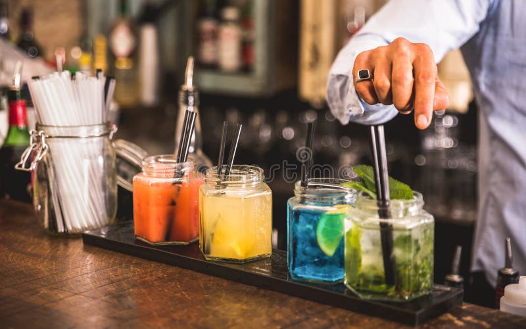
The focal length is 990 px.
the jar with blue drink @ (318, 229) → the glass mason jar @ (73, 176) length (centimetres):
35
larger item between the black straw @ (384, 202) and the white straw @ (73, 152):
white straw
the glass mason jar @ (73, 176) width, estimated (centimetres):
10
less depth (the black straw @ (384, 202) vs the liquor bottle @ (191, 105)):
black straw
the liquor bottle @ (191, 105) distance from the black serving tray @ (277, 276) (centimetres):
34
straight-line distance the black straw @ (384, 202) to the white straw @ (73, 152) (centimetres):
42
est. length of the jar with blue drink @ (318, 229) (centimetres):
10
